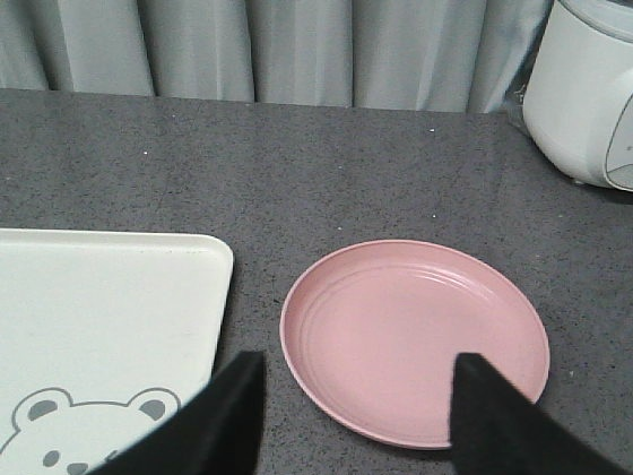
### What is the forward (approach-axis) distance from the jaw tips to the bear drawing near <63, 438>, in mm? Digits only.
186

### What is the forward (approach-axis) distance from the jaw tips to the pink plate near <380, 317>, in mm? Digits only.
296

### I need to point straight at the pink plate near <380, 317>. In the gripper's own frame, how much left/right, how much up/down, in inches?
0.8 to the right; 5.4 down

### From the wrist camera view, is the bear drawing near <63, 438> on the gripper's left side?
yes

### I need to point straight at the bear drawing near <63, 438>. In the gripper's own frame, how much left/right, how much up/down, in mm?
181 to the left; 161 down

